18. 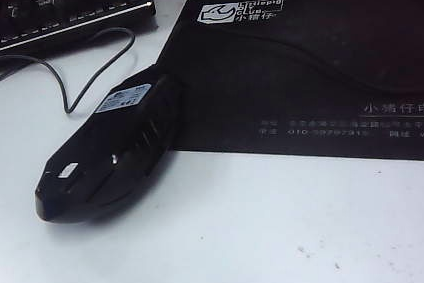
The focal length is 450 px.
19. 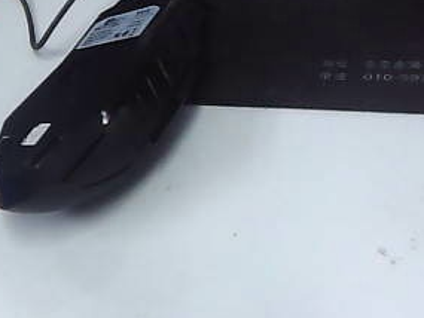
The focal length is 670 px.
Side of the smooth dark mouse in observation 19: left.
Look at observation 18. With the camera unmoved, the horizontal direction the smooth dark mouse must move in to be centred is right.
